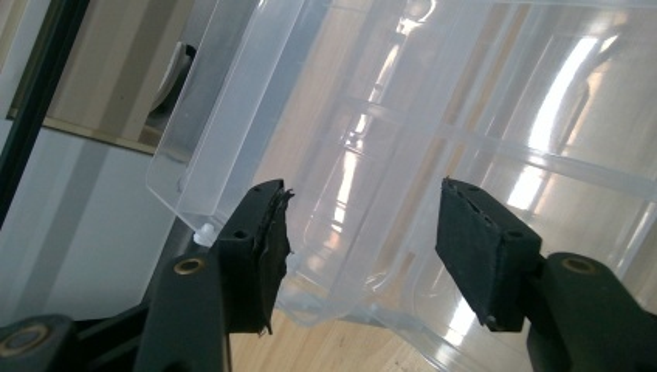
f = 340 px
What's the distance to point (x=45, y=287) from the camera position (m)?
1.158 meters.
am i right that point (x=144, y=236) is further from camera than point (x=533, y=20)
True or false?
True.
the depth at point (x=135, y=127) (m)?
1.203 meters.
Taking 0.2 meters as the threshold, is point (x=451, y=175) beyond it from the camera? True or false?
True.
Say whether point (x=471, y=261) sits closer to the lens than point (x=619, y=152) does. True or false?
True.
